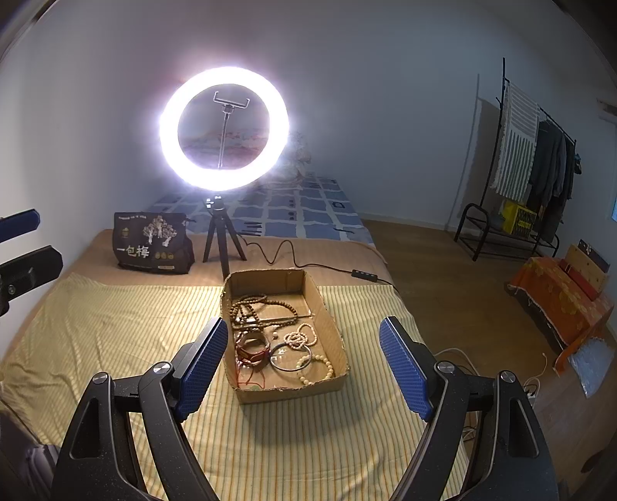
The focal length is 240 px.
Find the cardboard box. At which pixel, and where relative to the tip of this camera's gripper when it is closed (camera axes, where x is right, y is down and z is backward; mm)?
(328, 320), offset (41, 73, -266)

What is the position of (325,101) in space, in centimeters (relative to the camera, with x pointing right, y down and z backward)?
(15.6, -111.4, -144.2)

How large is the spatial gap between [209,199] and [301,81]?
55.90 inches

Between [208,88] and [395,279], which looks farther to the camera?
[395,279]

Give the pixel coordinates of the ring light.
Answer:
(224, 127)

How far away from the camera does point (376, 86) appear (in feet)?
4.455

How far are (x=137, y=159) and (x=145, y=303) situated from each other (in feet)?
2.493

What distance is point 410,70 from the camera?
1254 mm

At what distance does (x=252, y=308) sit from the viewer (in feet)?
1.470

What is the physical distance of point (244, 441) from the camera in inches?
9.59

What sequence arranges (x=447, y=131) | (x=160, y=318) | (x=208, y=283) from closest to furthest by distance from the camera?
1. (x=160, y=318)
2. (x=208, y=283)
3. (x=447, y=131)

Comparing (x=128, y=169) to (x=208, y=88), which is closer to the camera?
(x=208, y=88)

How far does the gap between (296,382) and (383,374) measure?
6.02 inches

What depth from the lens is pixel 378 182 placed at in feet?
5.803

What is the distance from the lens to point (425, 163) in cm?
166.5

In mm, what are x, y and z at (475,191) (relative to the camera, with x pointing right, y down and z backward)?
(1619, -609, -1743)

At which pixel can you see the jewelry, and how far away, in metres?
(296, 339), 0.416 metres

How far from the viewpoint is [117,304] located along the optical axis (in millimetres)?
412

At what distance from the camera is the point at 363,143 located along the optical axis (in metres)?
1.606

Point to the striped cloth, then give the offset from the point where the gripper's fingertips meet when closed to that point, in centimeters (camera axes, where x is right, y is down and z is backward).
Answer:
[116, 331], offset (-38.1, 11.6, -22.3)

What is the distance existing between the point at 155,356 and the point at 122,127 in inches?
35.01

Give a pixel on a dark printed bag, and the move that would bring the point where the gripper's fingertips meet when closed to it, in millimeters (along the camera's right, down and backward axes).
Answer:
(152, 242), offset (-380, -70, -382)
